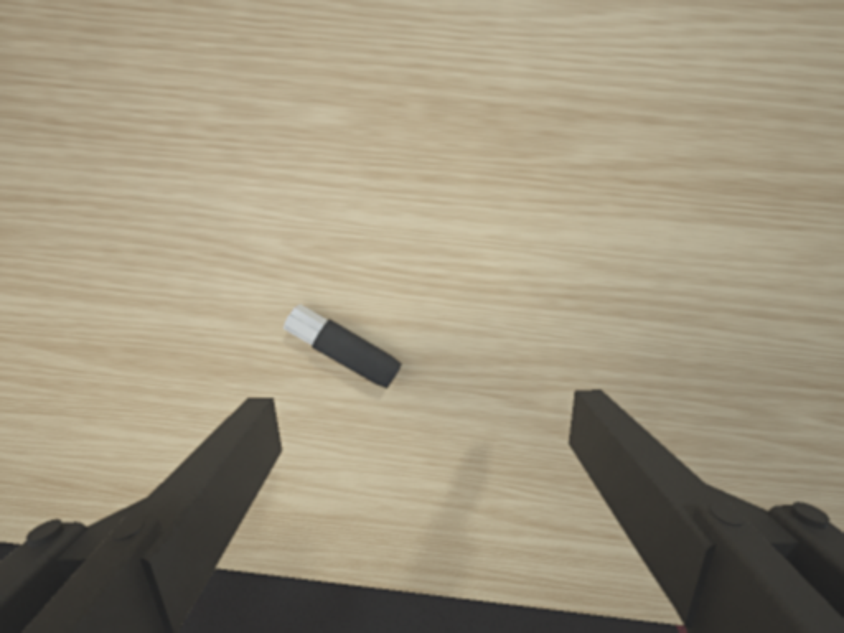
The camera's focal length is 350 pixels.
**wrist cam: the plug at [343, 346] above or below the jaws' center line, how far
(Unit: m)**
up 0.009 m

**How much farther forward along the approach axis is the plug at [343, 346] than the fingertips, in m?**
0.044 m

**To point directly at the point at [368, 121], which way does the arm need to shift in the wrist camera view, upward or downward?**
up

